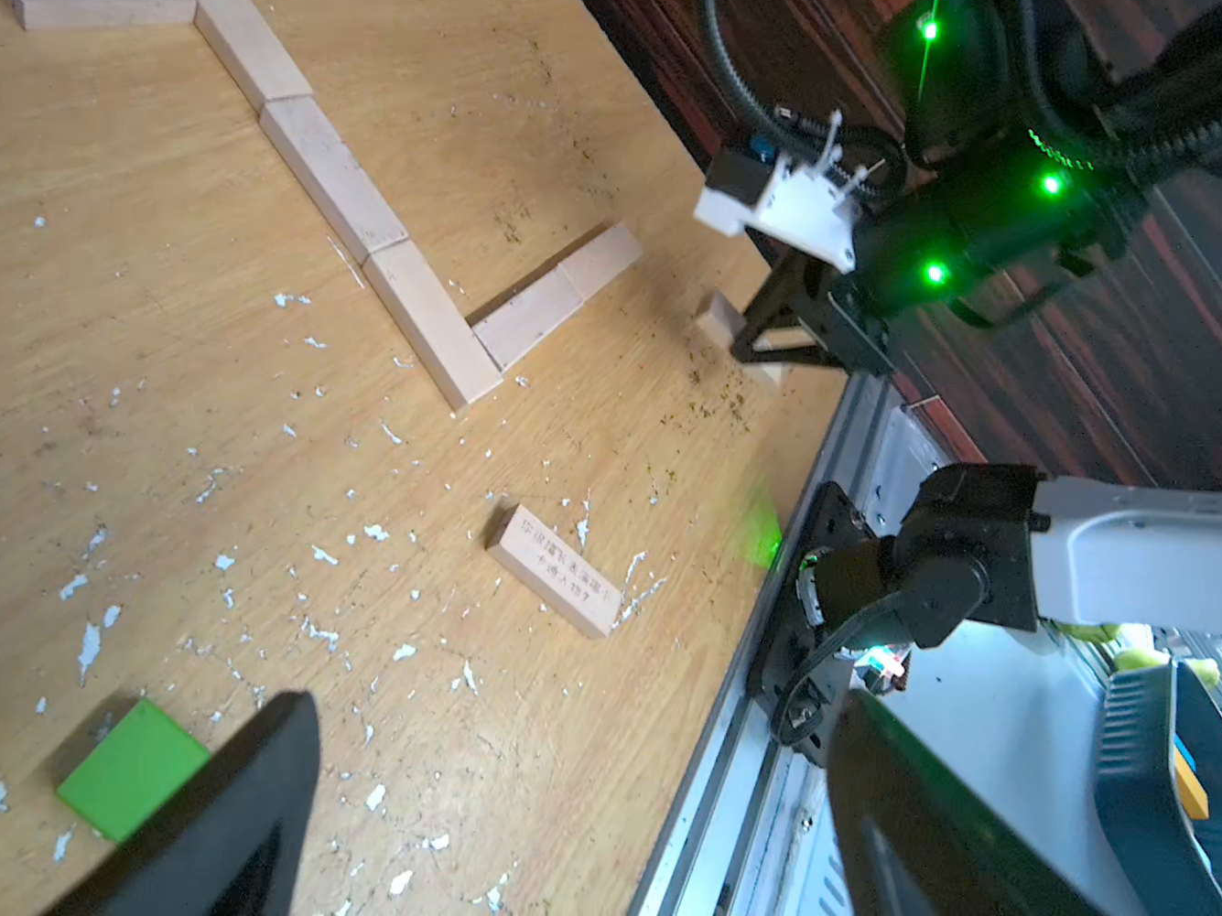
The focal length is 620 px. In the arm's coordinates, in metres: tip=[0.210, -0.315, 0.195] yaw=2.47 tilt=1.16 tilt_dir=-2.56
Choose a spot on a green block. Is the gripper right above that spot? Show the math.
Green block: at (145, 758)
Where the gripper would land: (260, 770)
Error right in the picture ≈ -0.038 m
Error up in the picture ≈ 0.002 m
Picture right, in the arm's axes = (cos(yaw), sin(yaw)) = (cos(2.47), sin(2.47)) = (-0.783, 0.622)
Picture up, in the arm's axes = (-sin(yaw), cos(yaw)) = (-0.622, -0.783)
Move = error right × picture right + error up × picture up = -0.038 × (-0.783, 0.622) + 0.002 × (-0.622, -0.783) = (0.029, -0.025) m
New position = tip + move = (0.210, -0.315) + (0.029, -0.025) = (0.239, -0.340) m
Distance to move = √(0.029² + (-0.025)²) = 0.038 m
Lined up (within 0.02 m)? 0.038 ≥ 0.02, so no
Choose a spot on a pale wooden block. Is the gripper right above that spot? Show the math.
Pale wooden block: at (420, 304)
Where the gripper would land: (260, 770)
Error right in the picture ≈ 0.025 m
Error up in the picture ≈ 0.198 m
Picture right, in the arm's axes = (cos(yaw), sin(yaw)) = (cos(2.47), sin(2.47)) = (-0.783, 0.622)
Picture up, in the arm's axes = (-sin(yaw), cos(yaw)) = (-0.622, -0.783)
Move = error right × picture right + error up × picture up = 0.025 × (-0.783, 0.622) + 0.198 × (-0.622, -0.783) = (-0.143, -0.139) m
New position = tip + move = (0.210, -0.315) + (-0.143, -0.139) = (0.067, -0.454) m
Distance to move = √((-0.143)² + (-0.139)²) = 0.199 m
Lined up (within 0.02 m)? 0.199 ≥ 0.02, so no
